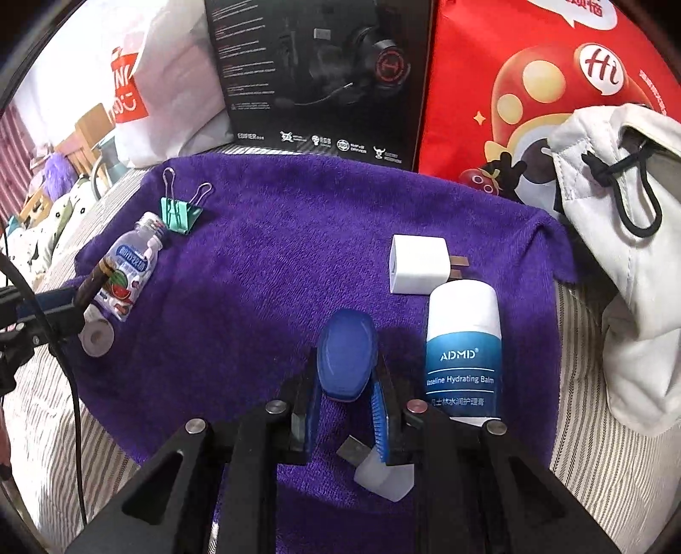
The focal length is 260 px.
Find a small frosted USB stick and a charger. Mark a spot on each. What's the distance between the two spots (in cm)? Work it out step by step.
Small frosted USB stick: pixel (378, 468), depth: about 8.4 cm
Charger: pixel (420, 264), depth: about 12.7 cm
Offset in the image plane: about 8.6 cm
Depth offset = 12.7 - 8.4 = 4.3 cm
Total distance = sqrt(offset in the image plane^2 + depth offset^2) = sqrt(8.6^2 + 4.3^2) = 9.6 cm
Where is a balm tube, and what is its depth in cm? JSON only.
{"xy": [463, 359], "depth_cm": 9.4}
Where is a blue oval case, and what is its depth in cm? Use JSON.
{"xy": [347, 355], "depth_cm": 9.8}
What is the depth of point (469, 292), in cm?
10.8
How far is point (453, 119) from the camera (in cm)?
14.2
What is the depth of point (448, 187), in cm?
14.9
